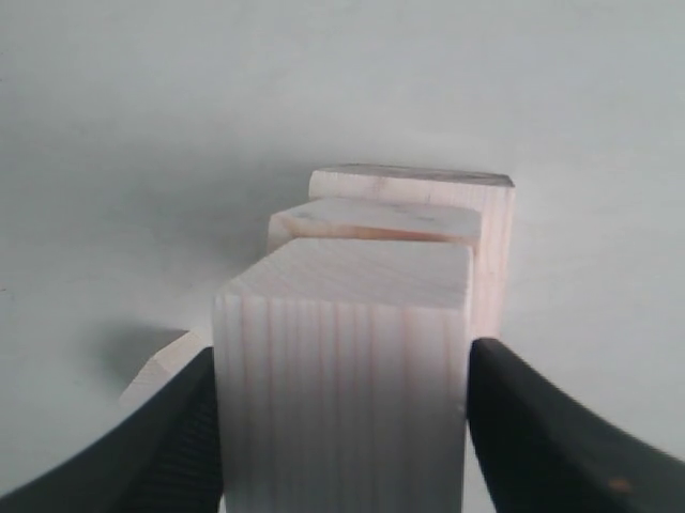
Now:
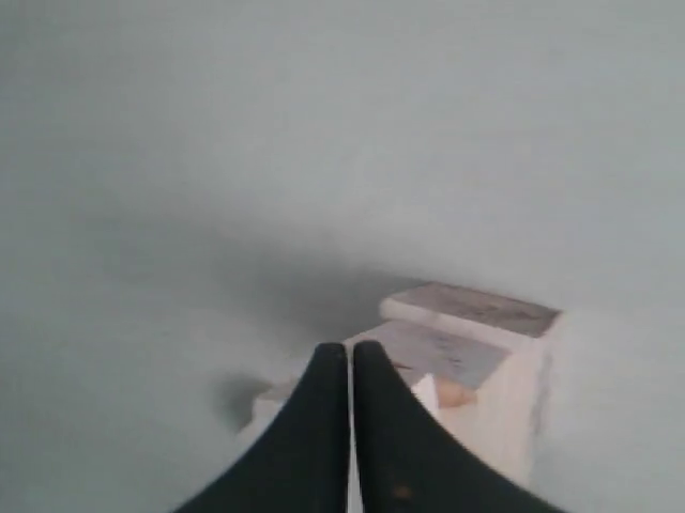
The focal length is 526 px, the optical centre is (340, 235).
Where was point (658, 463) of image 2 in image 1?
[618, 325]
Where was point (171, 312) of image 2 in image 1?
[13, 254]
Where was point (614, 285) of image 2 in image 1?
[564, 136]
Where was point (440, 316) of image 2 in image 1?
[387, 182]
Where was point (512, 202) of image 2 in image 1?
[442, 52]
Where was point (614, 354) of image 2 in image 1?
[567, 214]
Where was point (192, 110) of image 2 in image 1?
out of view
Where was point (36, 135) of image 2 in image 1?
out of view
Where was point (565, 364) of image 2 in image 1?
[514, 236]
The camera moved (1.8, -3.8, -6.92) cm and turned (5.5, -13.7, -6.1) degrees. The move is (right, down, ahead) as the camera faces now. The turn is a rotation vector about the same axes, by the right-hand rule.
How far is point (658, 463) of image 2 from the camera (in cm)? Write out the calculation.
In image 1: (618, 325)
Lens distortion: small
Without the rotation = (618, 325) rotated by (-5.5, 13.7, 6.1) degrees = (800, 443)
Shift in x = 800 − 658 = 142 px
Pixels from centre = 800 − 340 = 460 px
Depth = (focal length × move right − pixels from centre × move ahead) / shift = (526 × 1.8 − 460 × (-6.92)) / 142 = (946.8 − (-3183.2)) / 142 = 4130 / 142 = 29.1 cm
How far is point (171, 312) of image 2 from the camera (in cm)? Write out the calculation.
In image 1: (13, 254)
Lens distortion: small
Without the rotation = (13, 254) rotated by (-5.5, 13.7, 6.1) degrees = (164, 275)
Shift in y = 275 − 312 = -37 px
Pixels from centre = 275 − 235 = 40 px
Depth = (focal length × move down − pixels from centre × move ahead) / shift = (526 × (-3.8) − 40 × (-6.92)) / (-37) = (-1998.8 − (-276.8)) / (-37) = -1722 / (-37) = 46.5 cm
